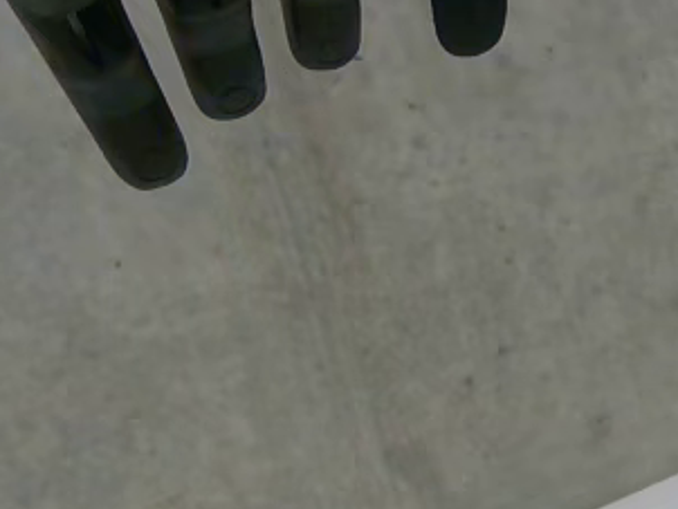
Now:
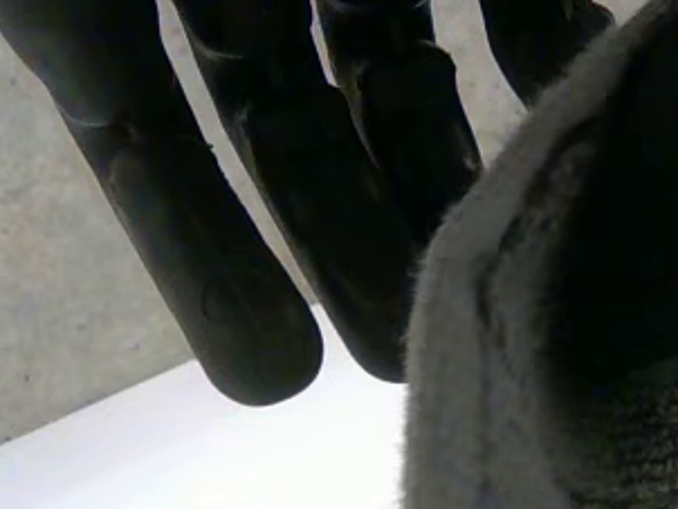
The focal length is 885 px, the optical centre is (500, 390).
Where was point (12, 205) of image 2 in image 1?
out of view
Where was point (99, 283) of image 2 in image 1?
out of view
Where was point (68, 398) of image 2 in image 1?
out of view
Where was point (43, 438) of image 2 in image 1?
out of view
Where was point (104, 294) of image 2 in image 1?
out of view
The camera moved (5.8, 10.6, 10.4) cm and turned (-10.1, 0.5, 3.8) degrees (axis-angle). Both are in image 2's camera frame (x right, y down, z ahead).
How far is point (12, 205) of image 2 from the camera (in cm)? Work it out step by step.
Same point in image 1: out of view, so can't triangulate
Depth by eye ≈ 55.1 cm
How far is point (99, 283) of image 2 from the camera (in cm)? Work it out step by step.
Same point in image 1: out of view, so can't triangulate
Depth by eye ≈ 58.4 cm
